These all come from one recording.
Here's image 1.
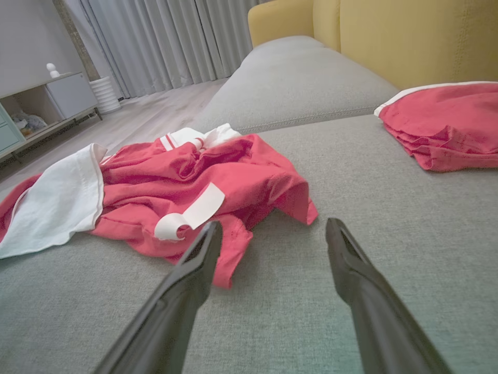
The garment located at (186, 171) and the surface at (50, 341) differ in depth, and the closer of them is the surface at (50, 341).
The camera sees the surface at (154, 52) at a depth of 136.6in.
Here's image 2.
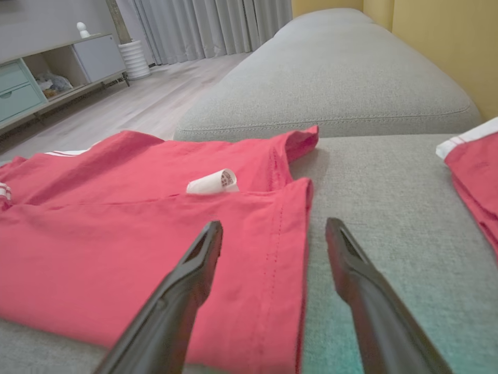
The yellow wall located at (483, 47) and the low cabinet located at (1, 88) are 93.9in apart.
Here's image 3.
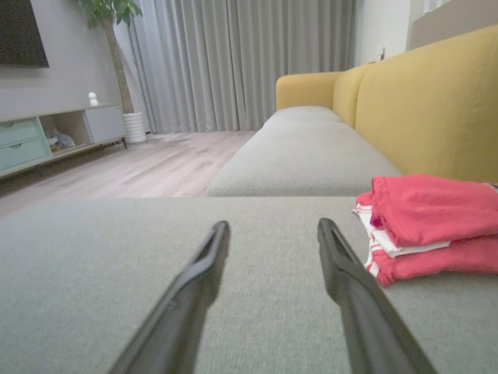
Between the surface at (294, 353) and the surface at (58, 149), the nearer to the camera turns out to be the surface at (294, 353).
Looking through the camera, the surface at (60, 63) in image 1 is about 111.1in away.
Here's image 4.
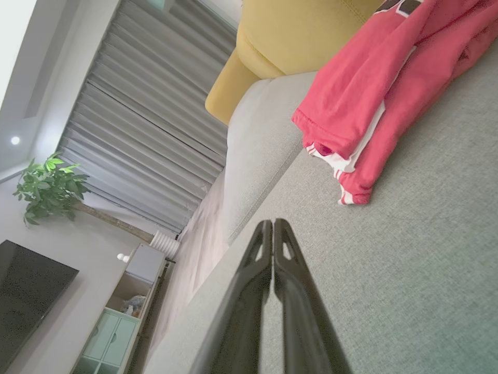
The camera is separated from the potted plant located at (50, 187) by 114.3in.
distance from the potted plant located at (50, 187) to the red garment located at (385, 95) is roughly 138.2in
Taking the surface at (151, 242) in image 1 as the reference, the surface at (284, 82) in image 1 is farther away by 21.7in.
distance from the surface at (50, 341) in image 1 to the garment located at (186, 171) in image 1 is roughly 6.7in
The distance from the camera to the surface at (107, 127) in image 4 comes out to 141.6in.
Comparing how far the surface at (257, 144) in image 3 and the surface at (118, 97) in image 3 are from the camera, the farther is the surface at (118, 97) in image 3.
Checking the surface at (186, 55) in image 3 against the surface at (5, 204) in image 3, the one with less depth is the surface at (5, 204) in image 3.
